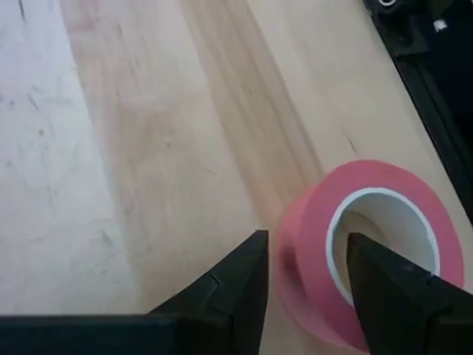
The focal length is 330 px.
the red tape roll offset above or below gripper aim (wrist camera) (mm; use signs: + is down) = -20
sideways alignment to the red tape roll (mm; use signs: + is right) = +19
